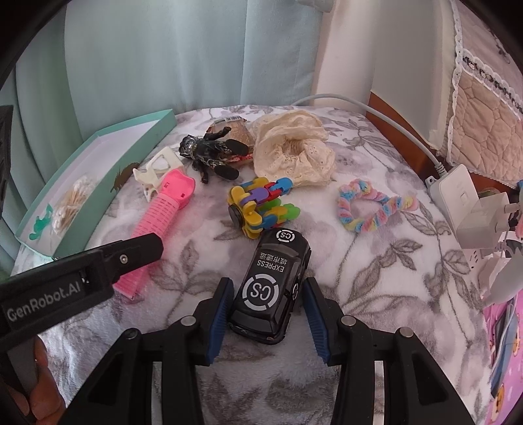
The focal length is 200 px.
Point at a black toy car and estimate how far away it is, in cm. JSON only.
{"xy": [267, 293], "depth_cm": 9.5}
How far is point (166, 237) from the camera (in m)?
0.15
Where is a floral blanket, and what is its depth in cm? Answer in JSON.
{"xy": [404, 273], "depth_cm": 11.9}
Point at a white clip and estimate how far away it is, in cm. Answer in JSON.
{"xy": [149, 179], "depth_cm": 16.3}
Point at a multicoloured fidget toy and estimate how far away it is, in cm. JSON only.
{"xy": [257, 208], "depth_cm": 13.1}
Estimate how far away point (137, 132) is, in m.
0.29
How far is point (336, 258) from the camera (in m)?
0.13
